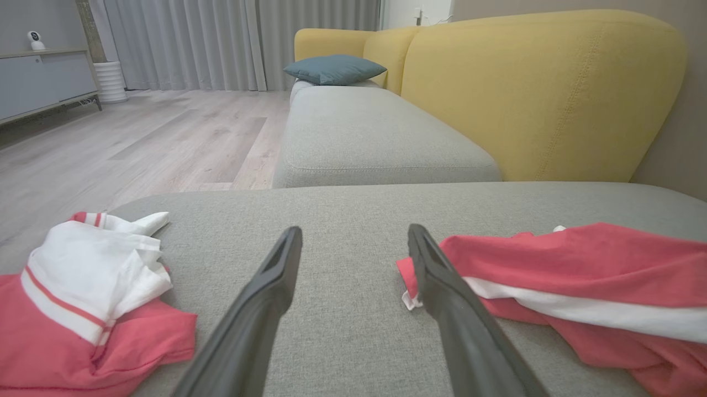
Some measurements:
point x=121, y=223 or point x=347, y=146 farther away = point x=347, y=146
point x=387, y=197 range from camera (inches) = 16.0
point x=483, y=47-point x=82, y=284 closer to camera = point x=82, y=284
point x=71, y=229 range from camera (inches) = 9.2
